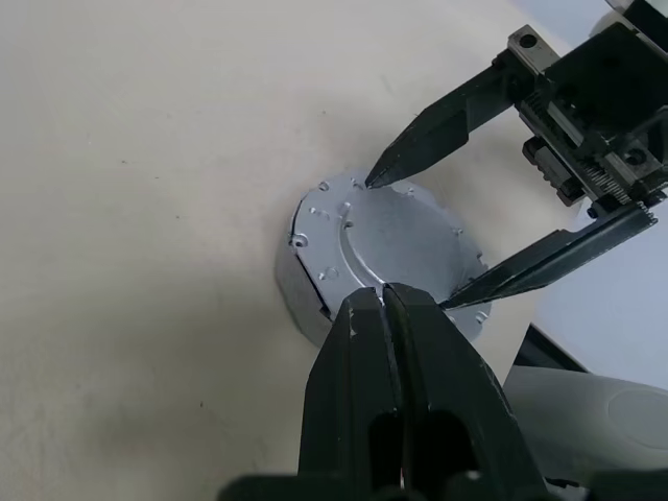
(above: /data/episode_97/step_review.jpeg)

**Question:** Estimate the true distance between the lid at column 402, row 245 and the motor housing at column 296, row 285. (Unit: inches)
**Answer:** 1.8 inches

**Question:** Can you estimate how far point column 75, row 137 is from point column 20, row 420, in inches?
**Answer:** 4.7 inches

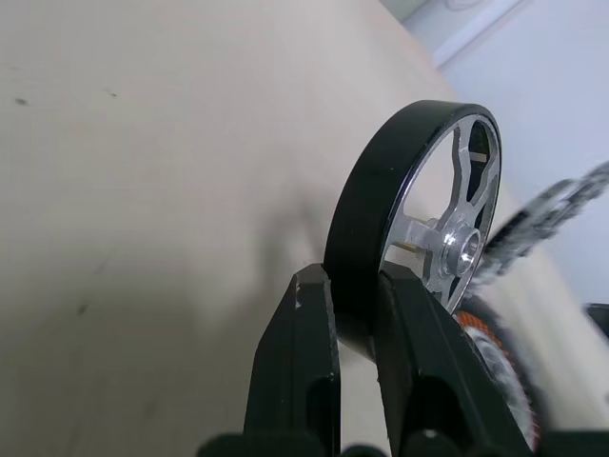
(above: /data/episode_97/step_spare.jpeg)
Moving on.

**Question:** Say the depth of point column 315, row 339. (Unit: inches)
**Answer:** 2.6 inches

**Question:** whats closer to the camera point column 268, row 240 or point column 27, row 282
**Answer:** Point column 27, row 282

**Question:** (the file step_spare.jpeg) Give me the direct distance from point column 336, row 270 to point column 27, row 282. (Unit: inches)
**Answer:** 2.8 inches

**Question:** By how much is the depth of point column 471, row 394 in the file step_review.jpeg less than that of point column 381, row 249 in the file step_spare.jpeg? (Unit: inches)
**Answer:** 0.9 inches

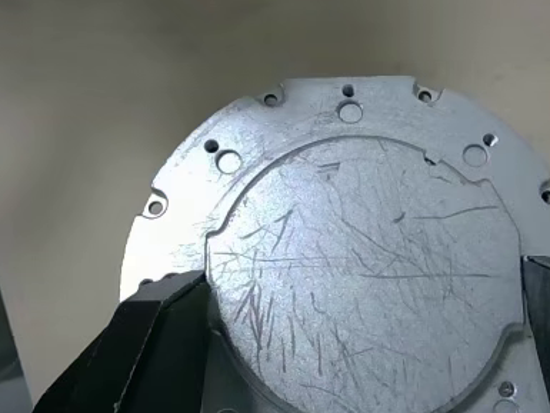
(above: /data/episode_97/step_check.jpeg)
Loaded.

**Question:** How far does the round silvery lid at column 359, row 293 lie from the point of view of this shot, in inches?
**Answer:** 3.8 inches

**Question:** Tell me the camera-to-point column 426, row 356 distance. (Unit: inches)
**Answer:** 3.7 inches

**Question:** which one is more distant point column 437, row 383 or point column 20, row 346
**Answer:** Point column 20, row 346

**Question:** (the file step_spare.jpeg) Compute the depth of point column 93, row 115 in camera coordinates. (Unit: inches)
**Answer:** 4.5 inches

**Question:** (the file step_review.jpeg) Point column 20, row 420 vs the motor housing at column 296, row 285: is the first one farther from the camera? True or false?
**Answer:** False

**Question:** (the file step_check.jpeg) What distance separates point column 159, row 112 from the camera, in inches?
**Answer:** 6.1 inches

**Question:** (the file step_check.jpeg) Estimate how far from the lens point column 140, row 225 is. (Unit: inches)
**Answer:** 4.3 inches

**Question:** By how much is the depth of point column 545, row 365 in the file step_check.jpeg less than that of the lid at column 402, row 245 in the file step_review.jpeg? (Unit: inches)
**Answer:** 3.1 inches

